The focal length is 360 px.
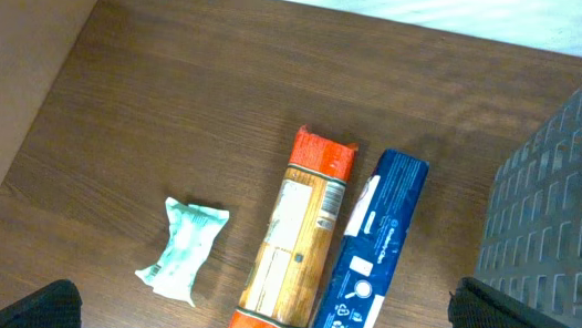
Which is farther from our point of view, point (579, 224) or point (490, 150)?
point (490, 150)

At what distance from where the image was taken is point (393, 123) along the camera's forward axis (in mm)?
500

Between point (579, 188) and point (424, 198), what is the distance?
235 mm

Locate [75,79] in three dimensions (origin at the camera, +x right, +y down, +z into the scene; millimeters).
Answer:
(-344, -135, 563)

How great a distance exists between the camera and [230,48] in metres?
0.56

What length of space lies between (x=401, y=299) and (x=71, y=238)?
44.2 cm

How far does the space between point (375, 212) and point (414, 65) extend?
0.818ft

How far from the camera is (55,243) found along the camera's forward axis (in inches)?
18.96

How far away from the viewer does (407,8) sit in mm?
523

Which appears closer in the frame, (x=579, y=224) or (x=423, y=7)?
(x=579, y=224)

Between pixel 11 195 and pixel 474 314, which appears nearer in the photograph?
pixel 474 314

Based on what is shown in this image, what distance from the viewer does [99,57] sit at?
57.3 centimetres

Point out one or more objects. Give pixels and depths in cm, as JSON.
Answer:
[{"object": "small mint pouch", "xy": [185, 250], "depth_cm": 43.2}, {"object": "basket", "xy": [550, 205], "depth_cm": 26.6}, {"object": "blue box", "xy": [373, 262], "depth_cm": 38.0}, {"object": "orange pasta packet", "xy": [301, 244], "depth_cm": 42.7}]

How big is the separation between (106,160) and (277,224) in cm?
27.7

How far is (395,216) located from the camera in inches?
15.39

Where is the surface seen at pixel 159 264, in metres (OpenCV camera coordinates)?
(-0.159, 0.121, 0.427)

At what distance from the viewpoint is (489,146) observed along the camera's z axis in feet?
1.58

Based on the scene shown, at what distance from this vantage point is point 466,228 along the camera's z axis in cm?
45.0
